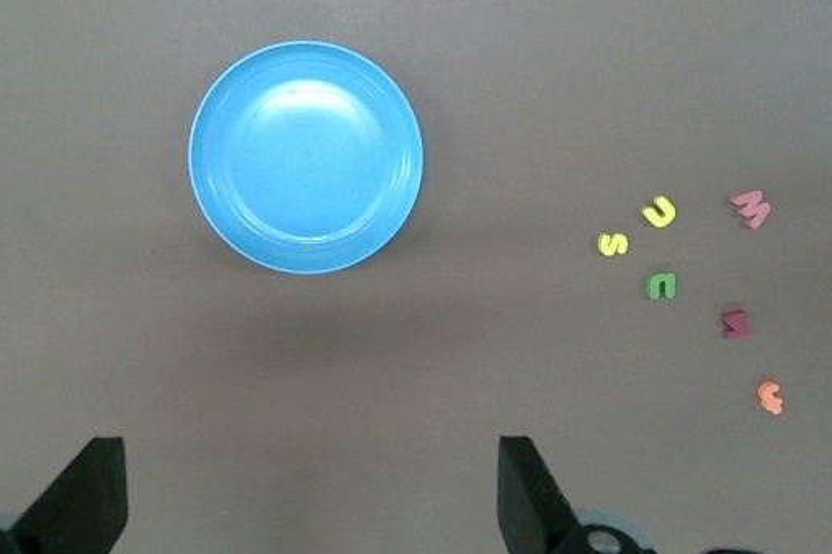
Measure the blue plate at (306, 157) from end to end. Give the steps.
Actual size ~ 19.7 cm
Edge pixels: (253, 52), (357, 260)
Size in pixels = sqrt((357 - 253)**2 + (260 - 52)**2) = 233 px
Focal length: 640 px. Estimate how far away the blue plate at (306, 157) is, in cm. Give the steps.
Distance from the camera = focal length * actual size / size in pixels = 640 * 19.7 / 233 = 54.1 cm
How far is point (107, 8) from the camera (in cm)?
53.9
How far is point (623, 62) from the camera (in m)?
0.551
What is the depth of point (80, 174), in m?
0.562
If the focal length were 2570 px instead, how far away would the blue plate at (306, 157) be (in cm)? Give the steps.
Distance from the camera = focal length * actual size / size in pixels = 2570 * 19.7 / 233 = 217.3 cm
